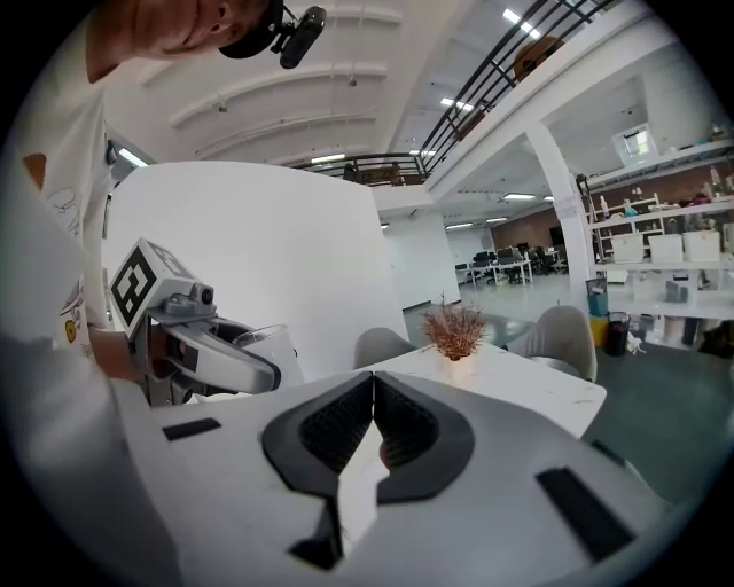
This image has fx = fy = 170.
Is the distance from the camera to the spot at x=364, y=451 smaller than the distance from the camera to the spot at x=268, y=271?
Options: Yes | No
Yes

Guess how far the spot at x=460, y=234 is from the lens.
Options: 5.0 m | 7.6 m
5.0 m

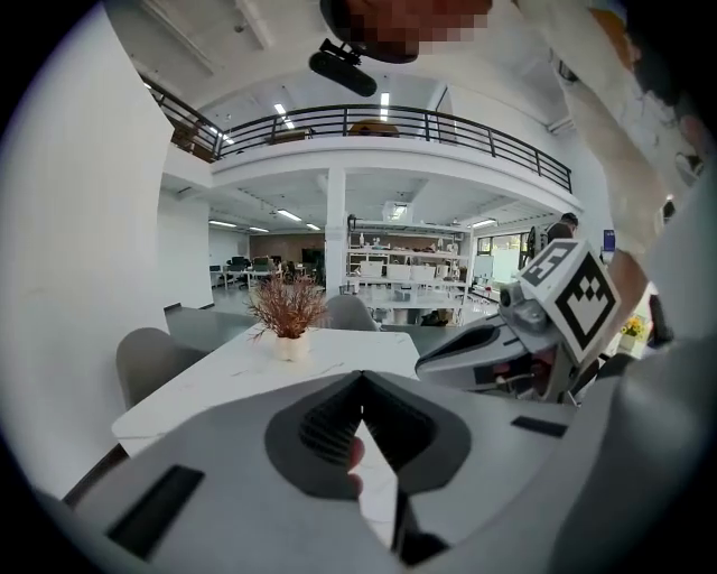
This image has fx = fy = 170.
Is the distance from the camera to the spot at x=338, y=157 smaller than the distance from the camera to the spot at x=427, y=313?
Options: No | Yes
Yes

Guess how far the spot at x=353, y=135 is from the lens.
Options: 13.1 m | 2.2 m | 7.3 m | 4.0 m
2.2 m

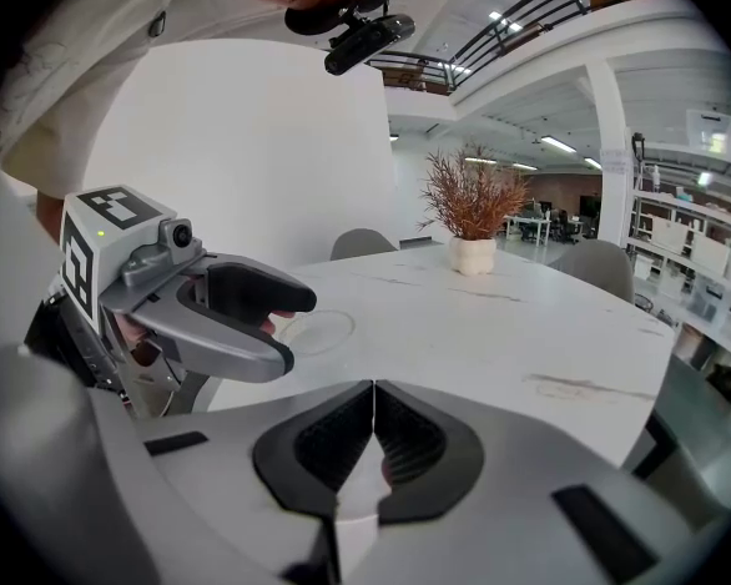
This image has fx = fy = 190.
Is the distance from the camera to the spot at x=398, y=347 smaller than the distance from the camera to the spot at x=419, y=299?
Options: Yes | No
Yes

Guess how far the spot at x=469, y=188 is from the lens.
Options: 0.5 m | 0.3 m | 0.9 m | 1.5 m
0.3 m

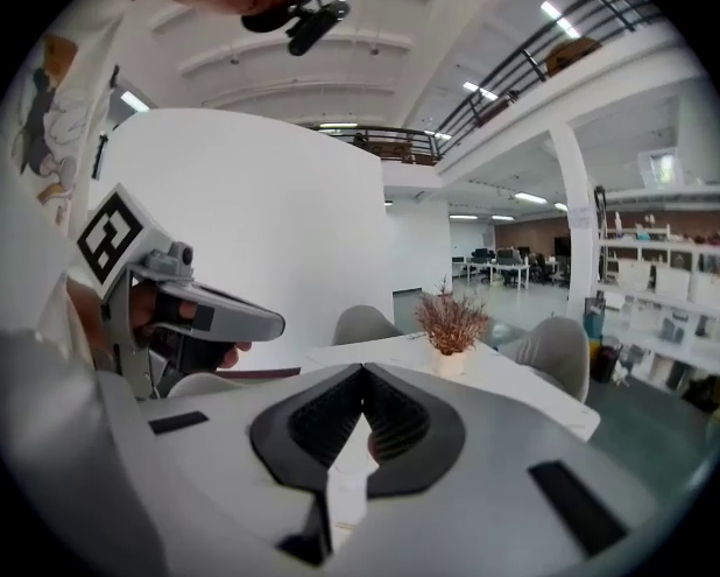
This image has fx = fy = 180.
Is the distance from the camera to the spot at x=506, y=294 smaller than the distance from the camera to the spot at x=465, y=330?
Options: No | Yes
No

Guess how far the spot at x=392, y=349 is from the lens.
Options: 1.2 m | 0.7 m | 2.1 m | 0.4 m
0.7 m

